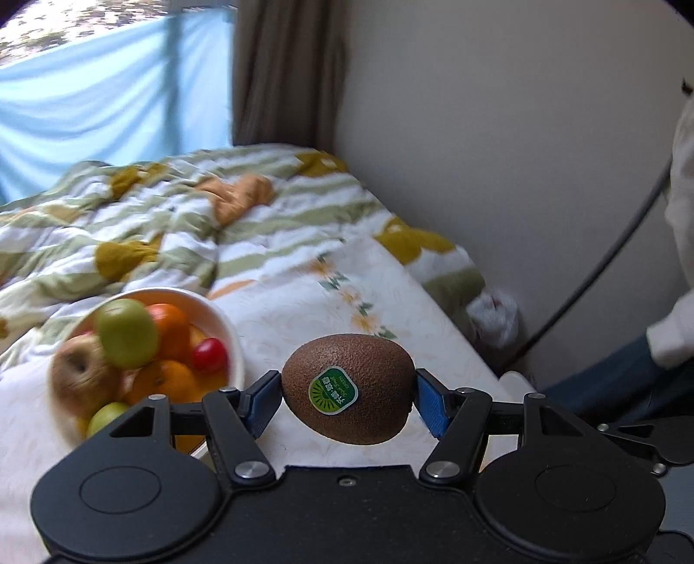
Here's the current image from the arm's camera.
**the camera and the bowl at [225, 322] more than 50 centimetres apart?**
No.

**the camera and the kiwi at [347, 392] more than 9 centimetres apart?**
Yes.

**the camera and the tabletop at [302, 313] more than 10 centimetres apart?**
Yes.

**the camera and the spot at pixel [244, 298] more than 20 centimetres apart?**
Yes.

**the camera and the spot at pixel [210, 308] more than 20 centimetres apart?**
Yes.

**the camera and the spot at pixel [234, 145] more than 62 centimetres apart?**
Yes.

